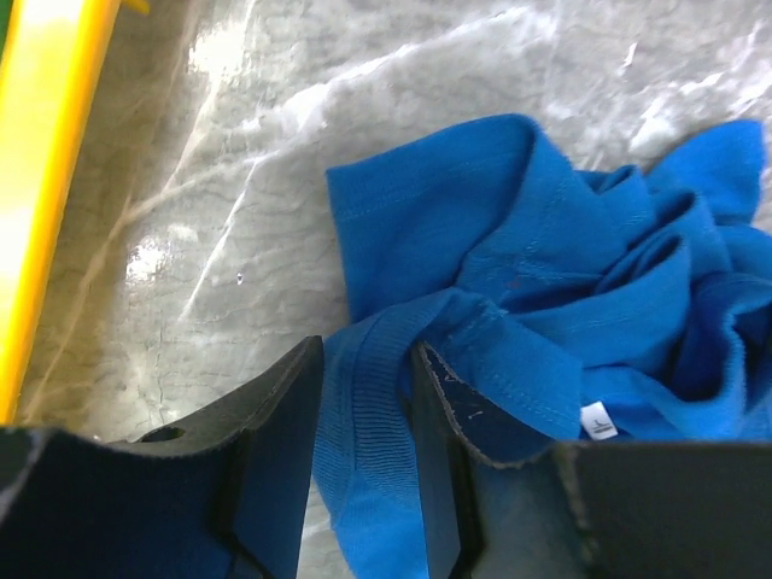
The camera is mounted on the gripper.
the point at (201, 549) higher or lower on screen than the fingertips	lower
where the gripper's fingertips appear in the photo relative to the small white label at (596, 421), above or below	above
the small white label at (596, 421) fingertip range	11.7cm
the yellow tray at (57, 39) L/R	left
